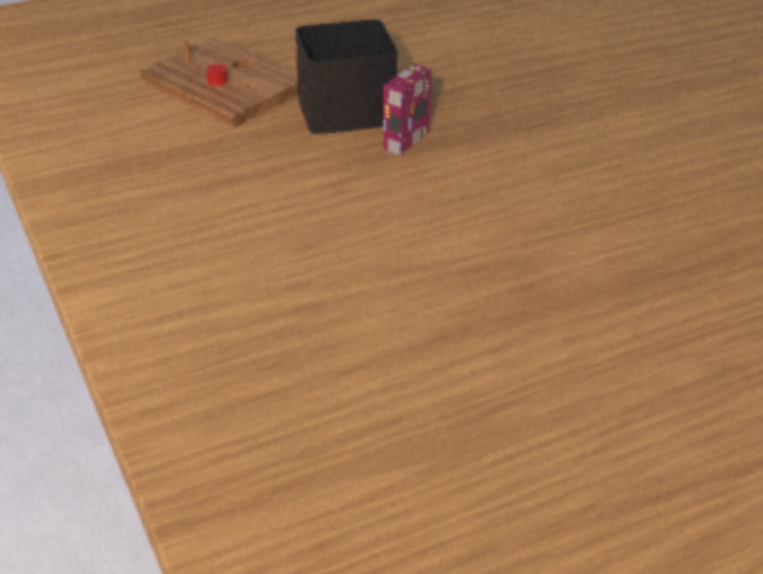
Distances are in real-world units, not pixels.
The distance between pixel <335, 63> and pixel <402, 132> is 4 inches.
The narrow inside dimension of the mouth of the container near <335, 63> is 3 inches.
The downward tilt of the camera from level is 38°.
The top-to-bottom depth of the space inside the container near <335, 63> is 3 inches.
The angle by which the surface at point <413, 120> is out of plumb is 0°.
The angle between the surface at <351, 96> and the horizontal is 90°.
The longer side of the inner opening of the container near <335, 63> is 3 inches.
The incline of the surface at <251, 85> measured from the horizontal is 0°.
